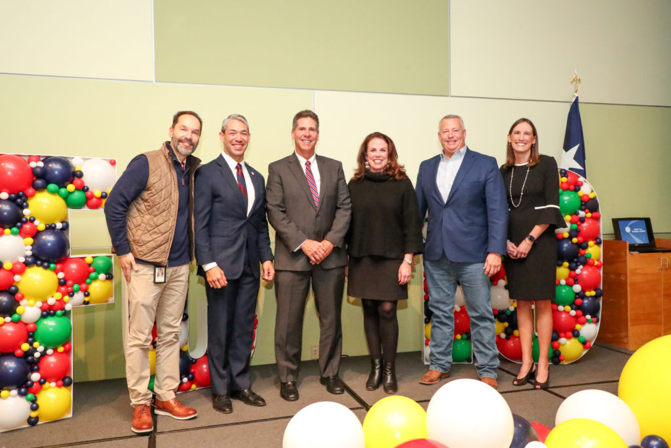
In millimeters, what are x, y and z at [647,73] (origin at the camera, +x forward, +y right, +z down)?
(4816, 3206, -1547)

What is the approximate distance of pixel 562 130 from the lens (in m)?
4.61

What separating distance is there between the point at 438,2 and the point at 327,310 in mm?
2995

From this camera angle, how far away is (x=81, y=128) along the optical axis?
11.5ft

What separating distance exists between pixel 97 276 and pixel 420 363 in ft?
8.20

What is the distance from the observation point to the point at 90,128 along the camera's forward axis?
139 inches

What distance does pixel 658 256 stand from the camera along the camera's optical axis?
13.7ft

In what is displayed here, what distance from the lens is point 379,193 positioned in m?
3.09

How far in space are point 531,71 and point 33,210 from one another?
4.28m

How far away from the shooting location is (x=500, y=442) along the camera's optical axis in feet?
5.20

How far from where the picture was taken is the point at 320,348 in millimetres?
3170

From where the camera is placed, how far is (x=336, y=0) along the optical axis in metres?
4.04

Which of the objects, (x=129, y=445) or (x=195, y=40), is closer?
(x=129, y=445)

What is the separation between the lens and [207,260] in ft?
9.10

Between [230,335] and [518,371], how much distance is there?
2.15 metres

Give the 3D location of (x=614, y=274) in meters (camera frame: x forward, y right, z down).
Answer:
(4.21, 2.50, 0.45)

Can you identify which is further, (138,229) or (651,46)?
(651,46)

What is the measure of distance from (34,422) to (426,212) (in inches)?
113

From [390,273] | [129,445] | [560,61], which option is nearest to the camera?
[129,445]

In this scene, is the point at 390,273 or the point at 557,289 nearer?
the point at 390,273

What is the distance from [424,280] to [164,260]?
6.88 ft

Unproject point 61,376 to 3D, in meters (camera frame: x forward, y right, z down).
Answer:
(2.67, -1.56, 0.87)

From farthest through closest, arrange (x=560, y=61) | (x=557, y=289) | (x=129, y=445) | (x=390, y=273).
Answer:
(x=560, y=61) > (x=557, y=289) > (x=390, y=273) > (x=129, y=445)
